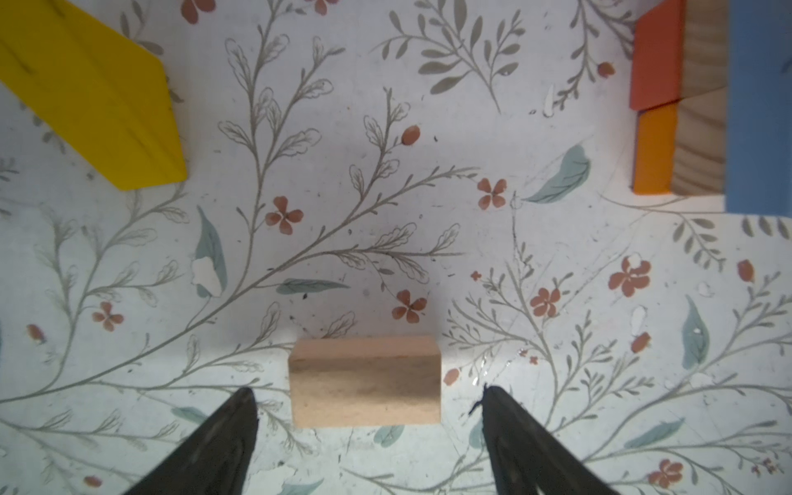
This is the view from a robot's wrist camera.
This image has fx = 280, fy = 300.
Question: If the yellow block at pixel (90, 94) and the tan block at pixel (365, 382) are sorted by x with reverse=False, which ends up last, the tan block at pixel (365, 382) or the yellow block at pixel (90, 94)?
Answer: The tan block

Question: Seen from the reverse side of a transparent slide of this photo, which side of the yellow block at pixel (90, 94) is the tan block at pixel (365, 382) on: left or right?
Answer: Left

